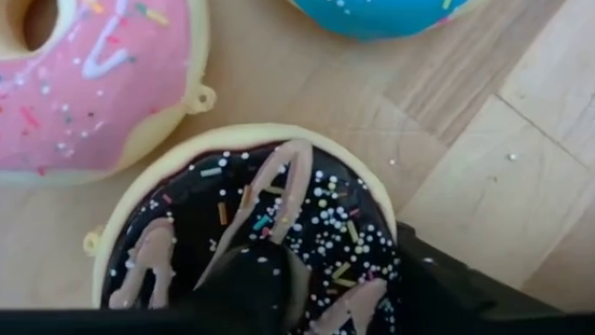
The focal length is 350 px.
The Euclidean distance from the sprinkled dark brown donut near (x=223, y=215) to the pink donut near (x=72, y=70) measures 4.4cm.
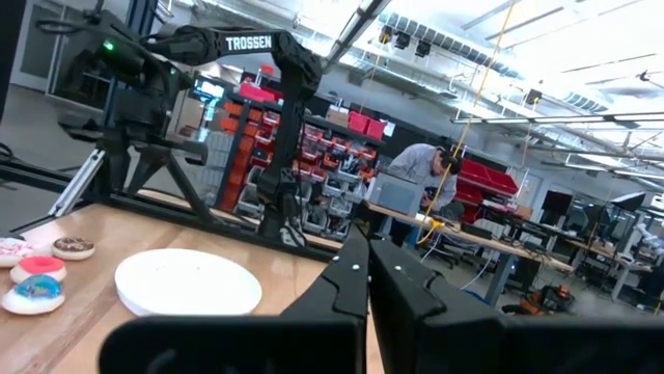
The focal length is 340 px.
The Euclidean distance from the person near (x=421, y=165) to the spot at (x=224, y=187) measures 144.3cm.
